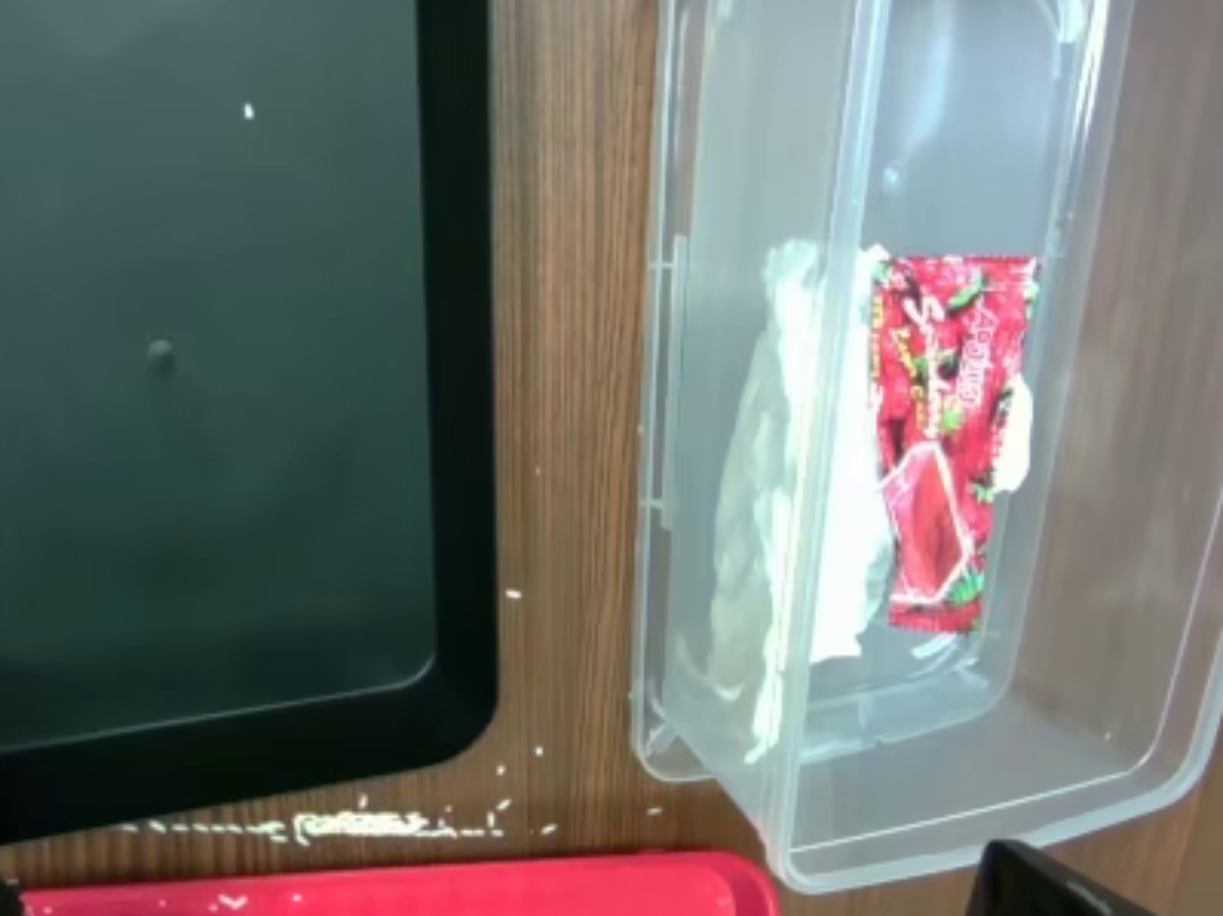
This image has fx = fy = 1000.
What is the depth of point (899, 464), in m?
0.346
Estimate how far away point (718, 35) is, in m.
0.321
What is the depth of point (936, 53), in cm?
34.9
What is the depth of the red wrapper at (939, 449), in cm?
34.6
